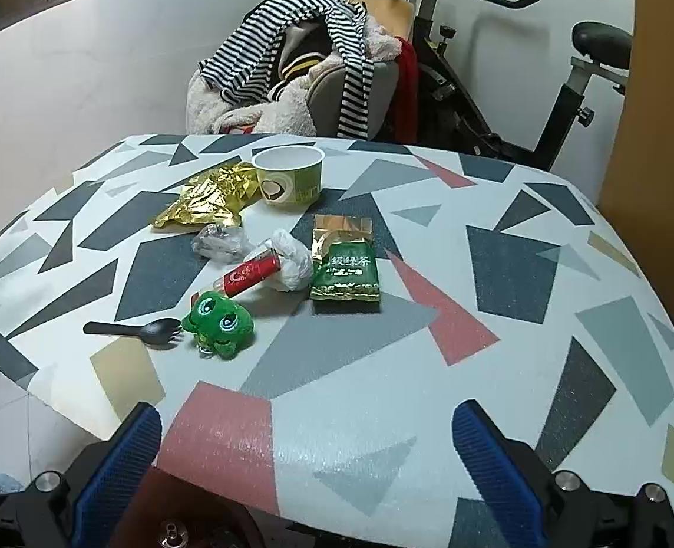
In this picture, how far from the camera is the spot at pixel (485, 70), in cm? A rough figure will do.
116 cm
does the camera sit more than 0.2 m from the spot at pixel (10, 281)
yes
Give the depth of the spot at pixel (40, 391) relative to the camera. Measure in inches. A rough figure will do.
9 in
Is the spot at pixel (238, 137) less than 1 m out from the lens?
yes
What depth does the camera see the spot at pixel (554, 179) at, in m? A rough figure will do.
0.54 m
